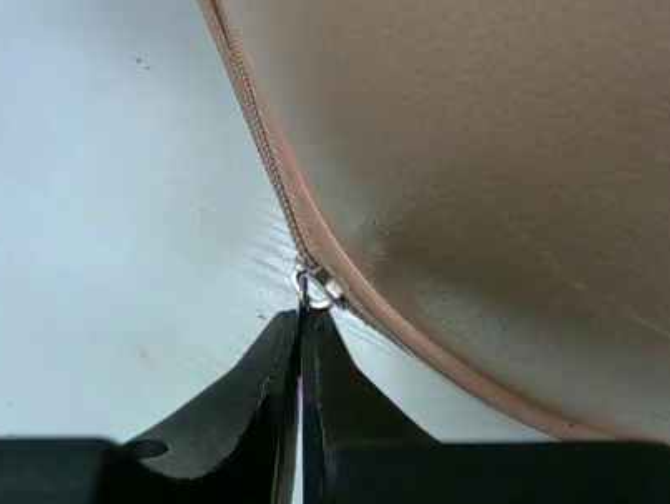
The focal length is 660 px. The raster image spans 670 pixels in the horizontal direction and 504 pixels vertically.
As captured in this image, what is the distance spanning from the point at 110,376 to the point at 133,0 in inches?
7.30

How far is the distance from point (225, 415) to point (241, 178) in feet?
0.661

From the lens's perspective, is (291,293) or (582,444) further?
(291,293)

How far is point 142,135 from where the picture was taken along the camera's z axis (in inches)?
11.81

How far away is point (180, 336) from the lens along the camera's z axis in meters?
0.267

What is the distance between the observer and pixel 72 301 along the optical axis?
0.931 ft

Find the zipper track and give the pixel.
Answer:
(248, 88)

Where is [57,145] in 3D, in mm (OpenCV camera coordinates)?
(-133, -51, 310)

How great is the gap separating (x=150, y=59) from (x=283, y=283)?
13.4 cm

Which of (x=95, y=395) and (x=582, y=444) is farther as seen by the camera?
(x=95, y=395)

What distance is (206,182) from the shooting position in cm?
28.5

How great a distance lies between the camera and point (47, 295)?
0.288 metres

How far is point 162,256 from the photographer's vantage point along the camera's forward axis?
0.917ft

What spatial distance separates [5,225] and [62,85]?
0.243ft

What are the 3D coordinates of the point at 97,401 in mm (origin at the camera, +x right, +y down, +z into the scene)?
(-97, 61, 267)

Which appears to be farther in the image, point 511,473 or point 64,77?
point 64,77

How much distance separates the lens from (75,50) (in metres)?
0.324

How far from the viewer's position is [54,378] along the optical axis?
275 millimetres
